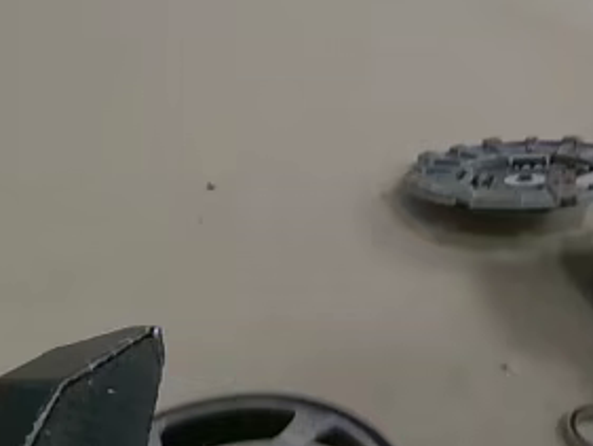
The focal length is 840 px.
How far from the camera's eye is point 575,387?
0.716ft

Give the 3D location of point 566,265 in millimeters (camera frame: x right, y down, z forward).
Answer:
(92, 14, 274)

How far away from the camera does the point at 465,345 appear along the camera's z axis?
9.20 inches

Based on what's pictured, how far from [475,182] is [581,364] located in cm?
9.0

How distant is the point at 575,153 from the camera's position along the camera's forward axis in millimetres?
312

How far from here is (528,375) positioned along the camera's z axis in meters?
0.22

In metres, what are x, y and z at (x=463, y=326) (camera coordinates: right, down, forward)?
(0.050, 0.031, 0.242)

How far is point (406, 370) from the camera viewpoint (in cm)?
22.3

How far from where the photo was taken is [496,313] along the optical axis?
24.8 cm

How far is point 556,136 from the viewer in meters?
0.38

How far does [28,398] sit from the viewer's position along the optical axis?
7.6cm

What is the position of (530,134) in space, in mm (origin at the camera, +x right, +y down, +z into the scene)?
(108, -41, 378)

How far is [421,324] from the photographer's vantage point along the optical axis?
24.3cm
